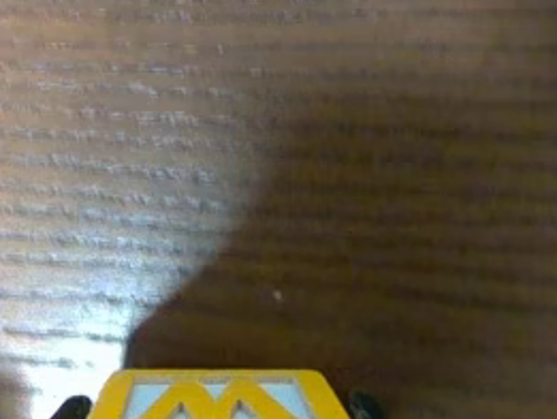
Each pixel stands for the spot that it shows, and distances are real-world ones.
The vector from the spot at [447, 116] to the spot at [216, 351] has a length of 0.046 m.
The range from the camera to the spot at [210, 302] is 0.101 m.
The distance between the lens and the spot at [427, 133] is 0.096 m.
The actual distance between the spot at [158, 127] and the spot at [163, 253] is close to 0.018 m.
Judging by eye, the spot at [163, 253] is 0.101 m from the camera.
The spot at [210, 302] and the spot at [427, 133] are 0.039 m apart.
